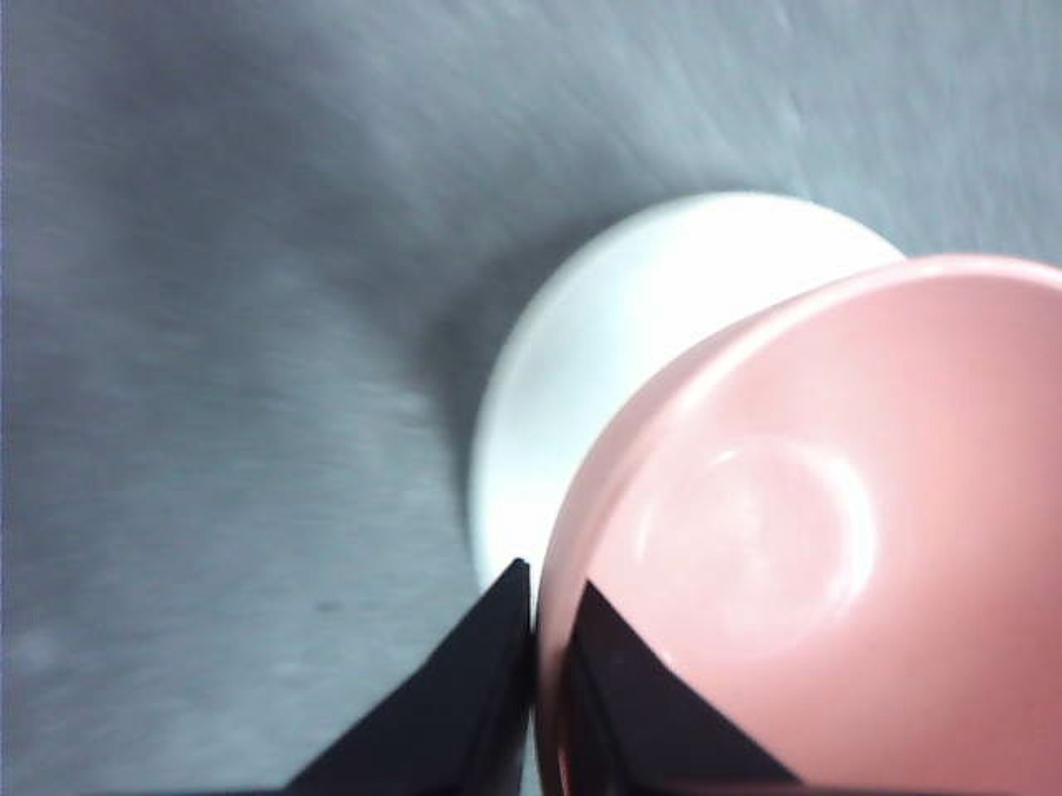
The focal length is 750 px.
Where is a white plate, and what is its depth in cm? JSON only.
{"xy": [691, 264], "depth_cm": 27.0}
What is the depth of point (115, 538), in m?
0.23
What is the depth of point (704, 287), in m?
0.28
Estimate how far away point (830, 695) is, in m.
0.16
